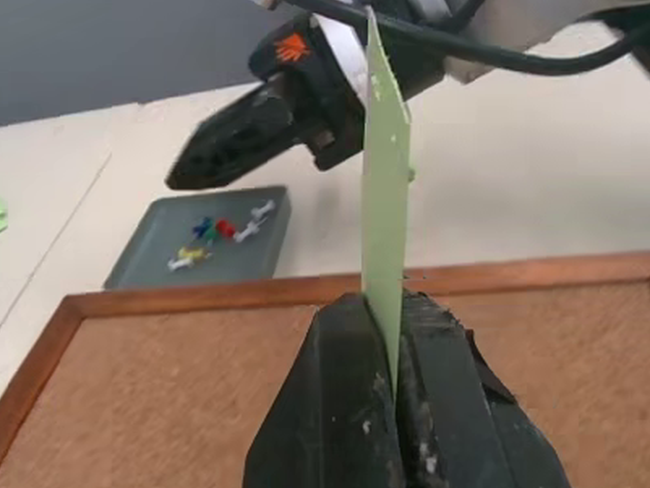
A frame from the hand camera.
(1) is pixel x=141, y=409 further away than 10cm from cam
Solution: yes
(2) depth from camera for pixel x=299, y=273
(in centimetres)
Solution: 32.7cm
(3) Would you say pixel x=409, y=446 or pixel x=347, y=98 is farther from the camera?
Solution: pixel x=347, y=98
